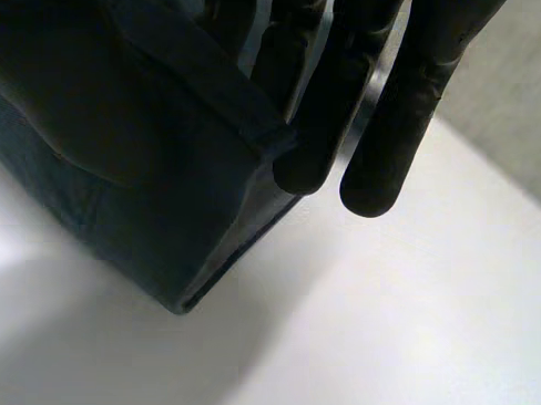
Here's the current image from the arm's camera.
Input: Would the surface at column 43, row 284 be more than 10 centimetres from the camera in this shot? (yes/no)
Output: Yes.
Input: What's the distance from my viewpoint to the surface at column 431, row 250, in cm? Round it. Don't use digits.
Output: Thirty-three centimetres.
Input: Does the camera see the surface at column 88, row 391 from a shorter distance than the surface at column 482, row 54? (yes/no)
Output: Yes.
